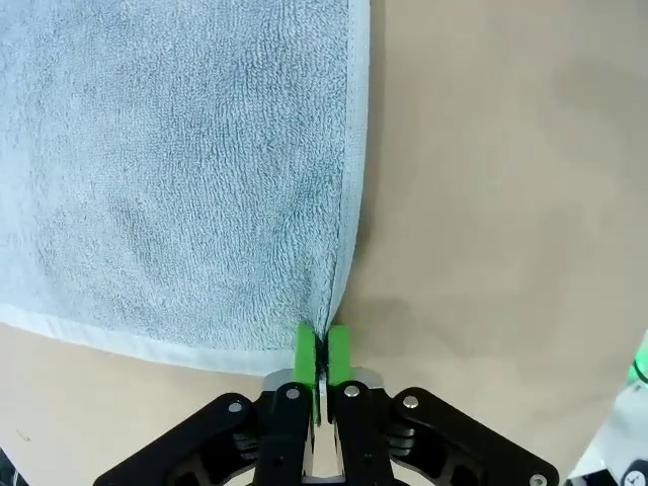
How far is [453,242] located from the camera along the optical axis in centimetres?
14.3

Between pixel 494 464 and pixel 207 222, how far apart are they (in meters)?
0.134

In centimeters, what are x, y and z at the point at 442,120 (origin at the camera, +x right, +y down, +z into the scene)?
(4.5, -4.8, 12.7)

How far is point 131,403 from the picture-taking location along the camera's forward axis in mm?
194

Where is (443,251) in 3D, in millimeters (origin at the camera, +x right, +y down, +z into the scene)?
(49, 1, 144)

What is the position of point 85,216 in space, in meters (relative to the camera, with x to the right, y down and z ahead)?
(-0.115, -0.016, 0.152)

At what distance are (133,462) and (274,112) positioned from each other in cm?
12.4

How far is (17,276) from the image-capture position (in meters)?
0.170

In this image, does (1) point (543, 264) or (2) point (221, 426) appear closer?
(2) point (221, 426)

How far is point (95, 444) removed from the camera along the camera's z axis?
220 millimetres

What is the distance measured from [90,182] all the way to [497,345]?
207 millimetres

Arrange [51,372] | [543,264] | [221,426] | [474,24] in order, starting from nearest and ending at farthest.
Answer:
[221,426]
[474,24]
[543,264]
[51,372]

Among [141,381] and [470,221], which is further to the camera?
[141,381]

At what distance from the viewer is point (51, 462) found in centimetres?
25.3

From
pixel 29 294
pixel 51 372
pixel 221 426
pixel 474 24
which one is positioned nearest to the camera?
pixel 221 426

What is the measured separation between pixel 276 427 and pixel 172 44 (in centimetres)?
14.2

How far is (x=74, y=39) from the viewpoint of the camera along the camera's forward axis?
122mm

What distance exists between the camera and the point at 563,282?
0.475ft

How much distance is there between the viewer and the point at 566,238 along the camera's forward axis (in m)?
0.137

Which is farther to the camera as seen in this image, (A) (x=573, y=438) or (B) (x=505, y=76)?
(A) (x=573, y=438)

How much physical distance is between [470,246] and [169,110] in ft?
0.441

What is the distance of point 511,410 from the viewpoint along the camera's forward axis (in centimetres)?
17.3

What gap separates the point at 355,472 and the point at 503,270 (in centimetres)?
10.8
